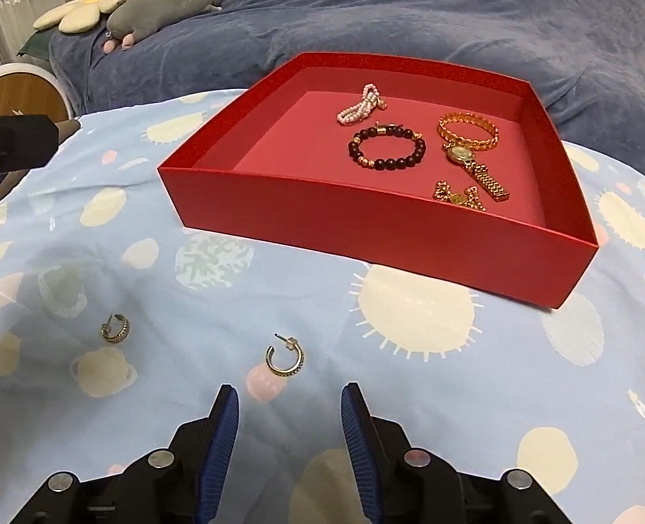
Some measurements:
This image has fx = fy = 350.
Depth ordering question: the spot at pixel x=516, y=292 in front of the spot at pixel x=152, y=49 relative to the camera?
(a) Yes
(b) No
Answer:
a
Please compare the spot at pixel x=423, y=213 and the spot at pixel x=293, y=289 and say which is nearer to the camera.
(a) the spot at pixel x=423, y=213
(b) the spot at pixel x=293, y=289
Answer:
a
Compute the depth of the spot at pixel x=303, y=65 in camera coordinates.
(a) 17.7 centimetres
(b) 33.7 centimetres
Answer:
b
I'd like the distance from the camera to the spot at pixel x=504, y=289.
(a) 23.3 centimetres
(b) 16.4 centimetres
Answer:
b
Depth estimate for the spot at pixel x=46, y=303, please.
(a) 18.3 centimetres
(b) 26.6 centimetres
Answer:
a
